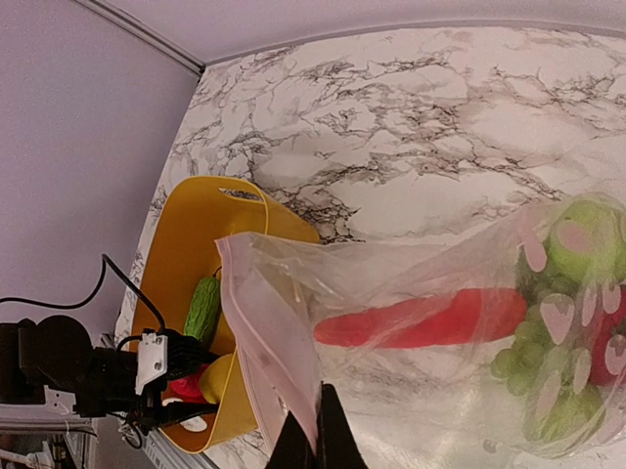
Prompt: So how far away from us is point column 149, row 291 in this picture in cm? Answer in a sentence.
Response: It's about 43 centimeters away.

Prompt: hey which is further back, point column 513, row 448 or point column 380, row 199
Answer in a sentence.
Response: The more distant is point column 380, row 199.

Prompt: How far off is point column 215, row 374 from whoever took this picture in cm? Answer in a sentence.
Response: The depth is 36 centimeters.

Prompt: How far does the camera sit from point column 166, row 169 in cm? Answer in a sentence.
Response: Point column 166, row 169 sits about 70 centimeters away.

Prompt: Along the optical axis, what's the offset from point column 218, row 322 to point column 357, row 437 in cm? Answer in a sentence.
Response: I'd say -16 centimeters.

